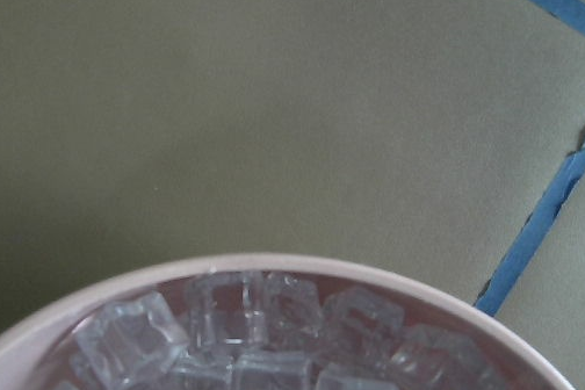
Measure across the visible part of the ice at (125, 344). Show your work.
Actual span ≈ 3.0 cm
Endpoints: (91, 364), (173, 317)
Span in pixels = sqrt((173 - 91)^2 + (364 - 317)^2) = 95 px
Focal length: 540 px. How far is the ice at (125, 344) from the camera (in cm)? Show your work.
Depth = focal length * actual span / span in pixels = 540 * 3.0 / 95 = 17.1 cm
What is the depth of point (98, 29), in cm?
20.6
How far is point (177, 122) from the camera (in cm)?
21.2
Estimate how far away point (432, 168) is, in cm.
21.7
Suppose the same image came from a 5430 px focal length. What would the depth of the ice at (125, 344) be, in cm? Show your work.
Depth = focal length * actual span / span in pixels = 5430 * 3.0 / 95 = 171.5 cm
